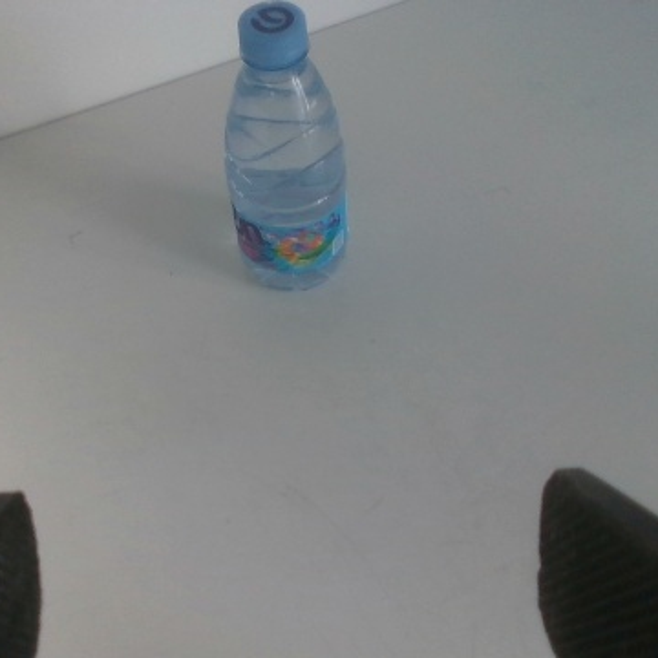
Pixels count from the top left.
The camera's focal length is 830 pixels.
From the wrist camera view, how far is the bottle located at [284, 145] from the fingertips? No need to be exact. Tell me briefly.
Around 31 cm, I'd say.

